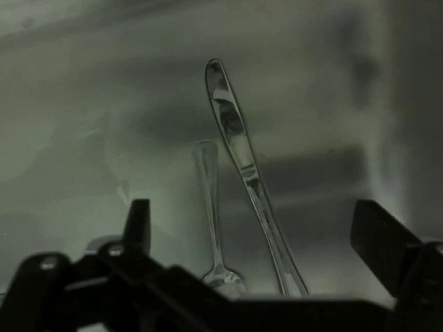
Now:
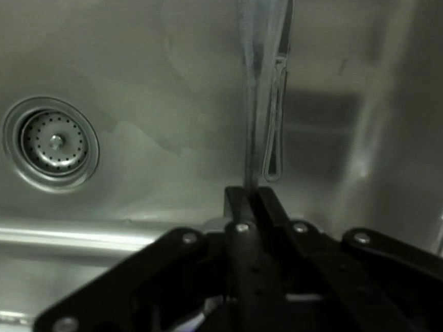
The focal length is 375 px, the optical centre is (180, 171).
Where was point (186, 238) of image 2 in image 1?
on the gripper
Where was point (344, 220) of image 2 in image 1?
hidden
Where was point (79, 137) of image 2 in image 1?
hidden
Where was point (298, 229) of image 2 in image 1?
on the gripper
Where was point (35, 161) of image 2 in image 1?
out of view
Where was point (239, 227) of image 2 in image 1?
on the gripper
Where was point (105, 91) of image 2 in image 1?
hidden
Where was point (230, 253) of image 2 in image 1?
on the gripper
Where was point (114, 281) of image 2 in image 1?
on the gripper
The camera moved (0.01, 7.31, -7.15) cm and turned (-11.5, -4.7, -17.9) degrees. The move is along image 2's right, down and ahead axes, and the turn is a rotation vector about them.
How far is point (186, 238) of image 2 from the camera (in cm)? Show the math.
Same point in image 1: it moves with the camera, so can't triangulate
Depth by eye: about 11.8 cm
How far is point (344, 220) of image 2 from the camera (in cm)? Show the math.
Same point in image 1: hidden, so can't triangulate
Depth by eye: about 40.9 cm
